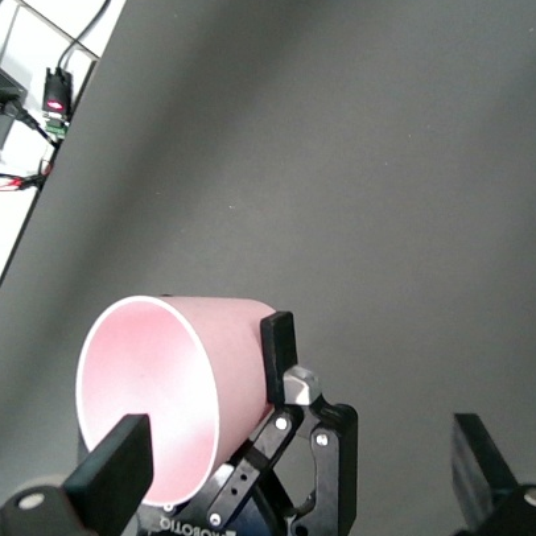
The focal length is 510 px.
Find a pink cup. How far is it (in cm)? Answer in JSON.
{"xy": [180, 361], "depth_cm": 23.6}
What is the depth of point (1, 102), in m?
0.659
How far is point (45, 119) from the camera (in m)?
0.679
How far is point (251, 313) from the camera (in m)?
0.220
